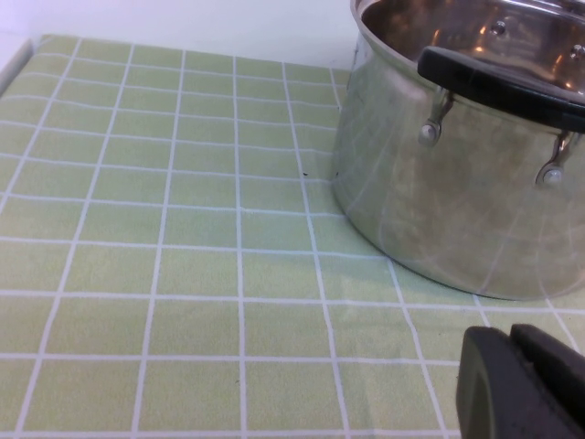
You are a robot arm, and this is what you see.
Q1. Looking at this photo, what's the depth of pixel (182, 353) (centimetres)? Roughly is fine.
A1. It's about 28 cm away.

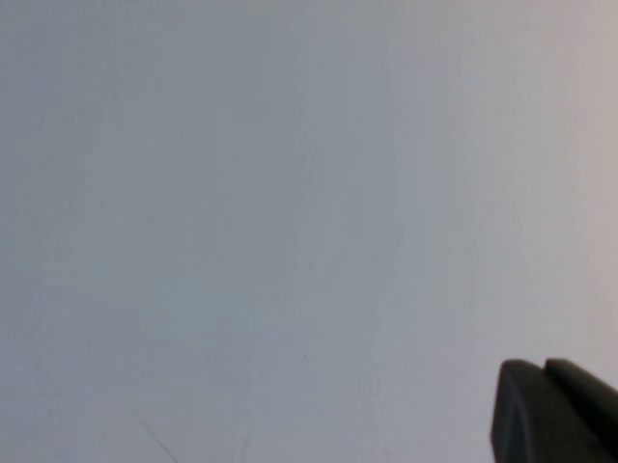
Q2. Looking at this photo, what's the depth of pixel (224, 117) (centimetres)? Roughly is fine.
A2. It's about 59 cm away.

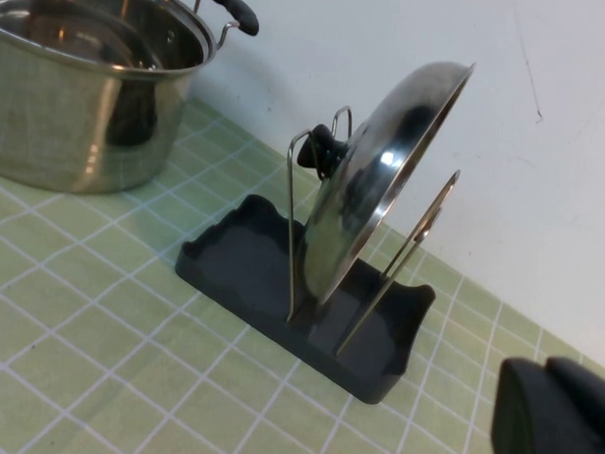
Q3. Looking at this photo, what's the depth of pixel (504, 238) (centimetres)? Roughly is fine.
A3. It's about 65 cm away.

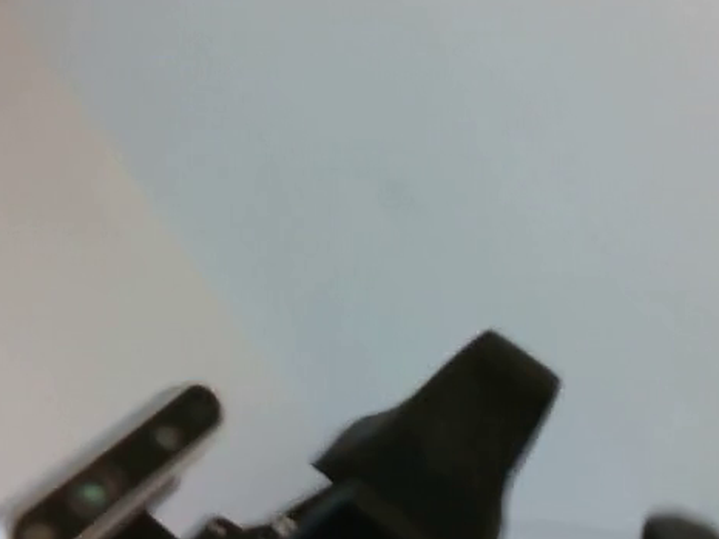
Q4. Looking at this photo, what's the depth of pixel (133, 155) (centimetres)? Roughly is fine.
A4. It's about 148 cm away.

